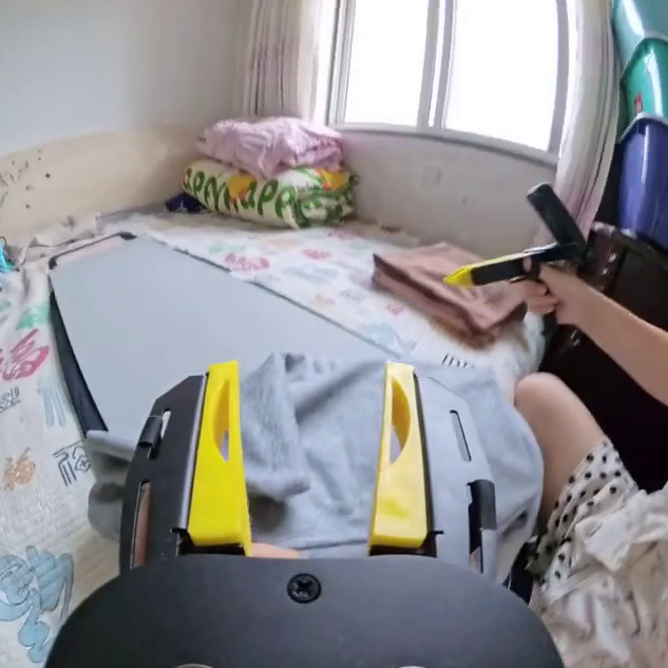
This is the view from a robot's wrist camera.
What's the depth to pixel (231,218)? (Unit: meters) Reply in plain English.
Seen from the camera, pixel (231,218) lies at a depth of 1.484 metres.
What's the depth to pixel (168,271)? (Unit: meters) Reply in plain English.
Seen from the camera, pixel (168,271) lies at a depth of 0.756 metres.
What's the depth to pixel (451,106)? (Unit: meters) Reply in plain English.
Seen from the camera, pixel (451,106) lies at a depth of 1.299 metres.
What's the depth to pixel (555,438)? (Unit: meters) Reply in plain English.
Seen from the camera, pixel (555,438) lies at a depth of 0.423 metres.
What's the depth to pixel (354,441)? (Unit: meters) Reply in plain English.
Seen from the camera, pixel (354,441) lies at a depth of 0.352 metres.
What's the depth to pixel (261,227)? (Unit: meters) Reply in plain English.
Seen from the camera, pixel (261,227) lies at a depth of 1.346 metres.
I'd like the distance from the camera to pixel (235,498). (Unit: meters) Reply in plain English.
From where the picture was taken, pixel (235,498) is about 0.063 metres away.
